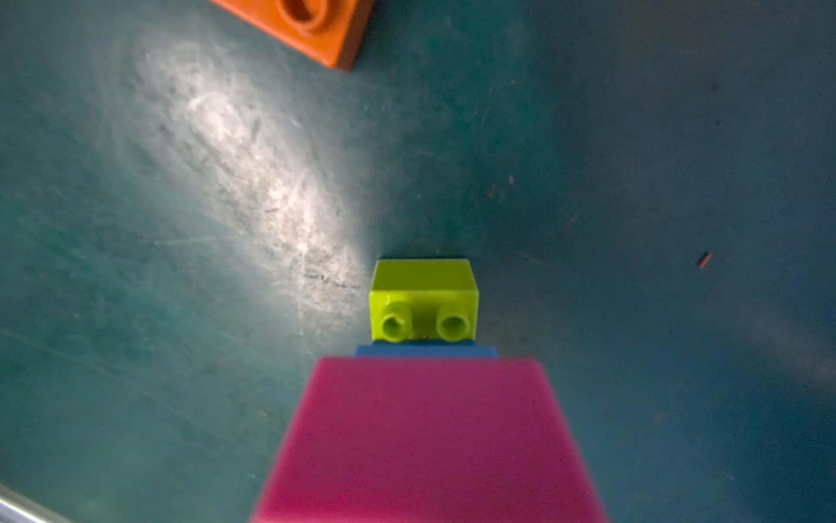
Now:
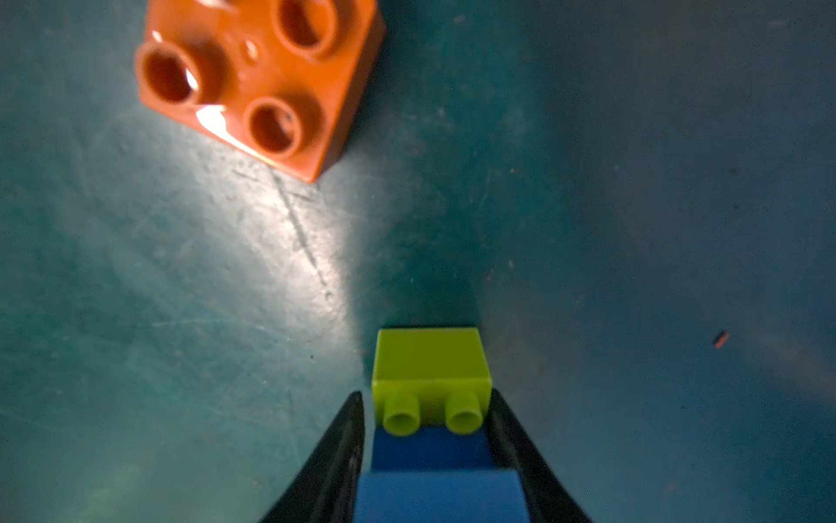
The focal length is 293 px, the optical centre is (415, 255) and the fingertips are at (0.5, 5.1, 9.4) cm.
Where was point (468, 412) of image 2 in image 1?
[457, 317]
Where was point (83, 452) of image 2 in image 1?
[98, 383]
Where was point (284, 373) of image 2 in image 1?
[295, 295]
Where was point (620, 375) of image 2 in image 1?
[611, 297]
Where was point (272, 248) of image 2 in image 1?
[287, 161]
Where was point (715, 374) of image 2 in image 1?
[699, 297]
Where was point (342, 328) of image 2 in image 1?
[352, 247]
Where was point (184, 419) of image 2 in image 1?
[197, 345]
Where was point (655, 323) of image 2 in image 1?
[644, 243]
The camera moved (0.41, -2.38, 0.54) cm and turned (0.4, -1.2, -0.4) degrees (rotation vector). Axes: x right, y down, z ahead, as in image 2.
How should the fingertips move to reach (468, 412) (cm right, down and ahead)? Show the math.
Same point in image 1: (457, 317)
Lens distortion: small
Corrected for the turn = (457, 317) rotated by (-0.4, 1.2, 0.4) degrees = (463, 320)
Disparity in y = 320 - 412 = -92 px
Pixels from centre = 320 - 255 = 65 px
Depth = (focal length × move down - pixels from centre × move ahead) / disparity = (293 × (-2.38) - 65 × 0.54) / (-92) = (-697.34 - 35.1) / (-92) = -732.44 / (-92) = 8.0 cm
Right of the camera ≈ 1.4 cm
Down from the camera ≈ 4.0 cm
Offset = (right, down, depth) - fingertips = (1.4, 4.0, 8.0) - (0.5, 5.1, 9.4) = (0.9, -1.1, -1.4) cm
Between the fingers? maybe
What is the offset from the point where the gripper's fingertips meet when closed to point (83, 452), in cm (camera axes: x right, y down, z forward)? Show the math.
Same point in image 1: (98, 383)
Lens distortion: small
Corrected for the turn = (98, 383) rotated by (-0.4, 1.2, 0.4) degrees = (109, 380)
Disparity in y = 380 - 452 = -72 px
Pixels from centre = 380 - 255 = 125 px
Depth = (focal length × move down - pixels from centre × move ahead) / disparity = (293 × (-2.38) - 125 × 0.54) / (-72) = (-697.34 - 67.5) / (-72) = -764.84 / (-72) = 10.6 cm
Right of the camera ≈ -12.0 cm
Down from the camera ≈ 6.7 cm
Offset = (right, down, depth) - fingertips = (-12.0, 6.7, 10.6) - (0.5, 5.1, 9.4) = (-12.5, 1.6, 1.2) cm
Between the fingers? no
